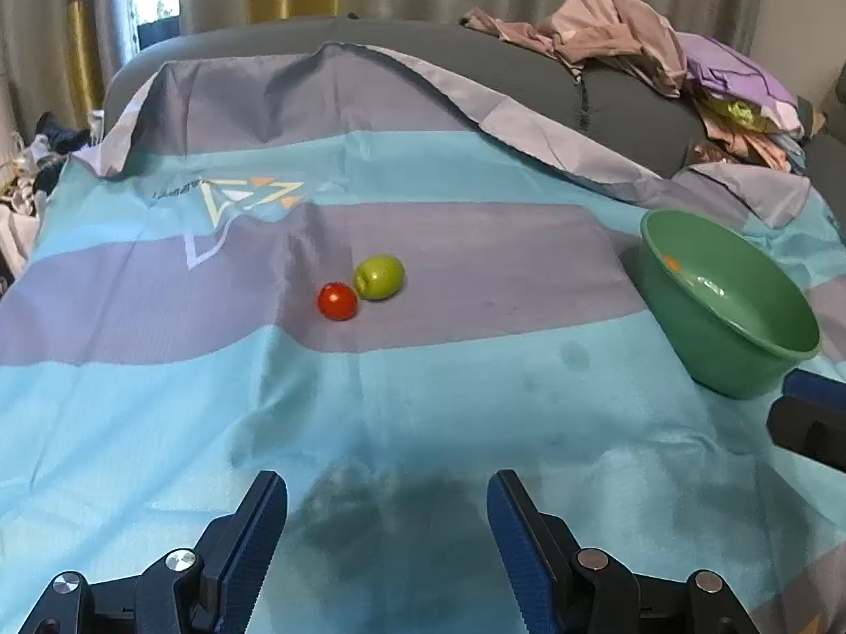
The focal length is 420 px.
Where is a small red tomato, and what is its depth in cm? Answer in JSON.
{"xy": [338, 304], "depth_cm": 28.7}
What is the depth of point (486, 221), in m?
0.368
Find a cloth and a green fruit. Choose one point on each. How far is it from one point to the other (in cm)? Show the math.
Cloth: pixel (572, 33), depth ≈ 46.6 cm
Green fruit: pixel (380, 276), depth ≈ 30.0 cm
Gap in the image plane ≈ 56.1 cm
Depth gap = 46.6 - 30.0 = 16.6 cm
Total distance = sqrt(gap in the image plane^2 + depth gap^2) = sqrt(56.1^2 + 16.6^2) = 58.5 cm
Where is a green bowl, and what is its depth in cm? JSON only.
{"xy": [742, 297], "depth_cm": 32.8}
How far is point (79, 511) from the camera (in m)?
0.179
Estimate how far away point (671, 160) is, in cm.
54.8
